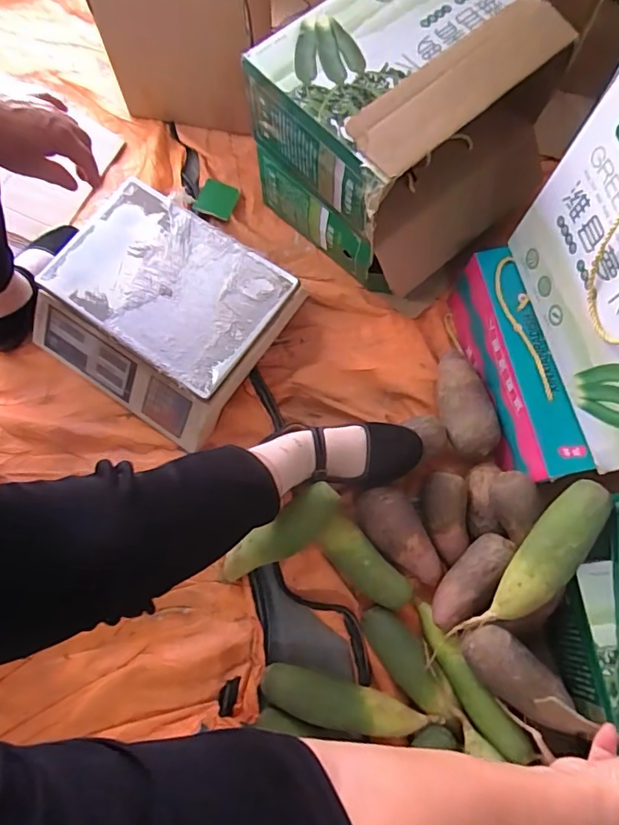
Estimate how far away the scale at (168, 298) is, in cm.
75.9
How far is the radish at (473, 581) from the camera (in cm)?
63.3
